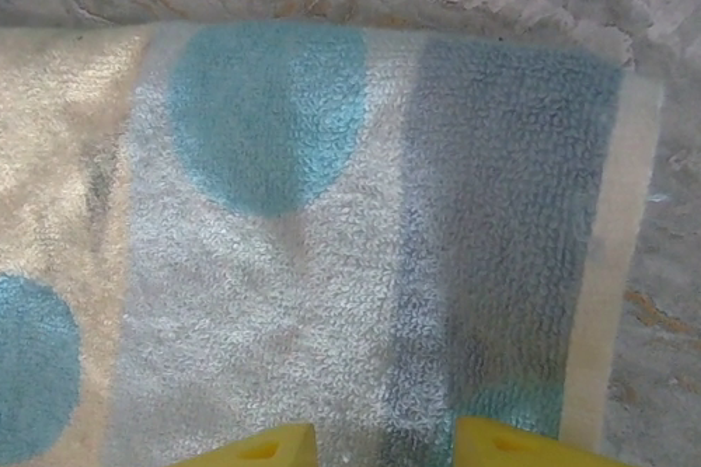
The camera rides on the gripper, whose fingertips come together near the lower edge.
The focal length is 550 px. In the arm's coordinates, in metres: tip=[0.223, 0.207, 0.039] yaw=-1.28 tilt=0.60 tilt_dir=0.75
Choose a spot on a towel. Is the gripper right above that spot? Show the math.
Towel: pixel (211, 234)
Going straight down, the gripper lands at: (405, 426)
Gap right in the image ≈ -0.042 m
Gap up in the image ≈ 0.039 m
Image right, in the arm's axes = (cos(yaw), sin(yaw)) = (cos(-1.28), sin(-1.28)) = (0.287, -0.958)
Image up, in the arm's axes = (-sin(yaw), cos(yaw)) = (0.958, 0.287)
Move = gap right × image right + gap up × image up = -0.042 × (0.287, -0.958) + 0.039 × (0.958, 0.287) = (0.025, 0.051) m
Target = tip + move = (0.223, 0.207) + (0.025, 0.051) = (0.248, 0.258) m
Length of the move = √(0.025² + 0.051²) = 0.057 m
Lined up (within 0.02 m)? 0.057 ≥ 0.02, so no
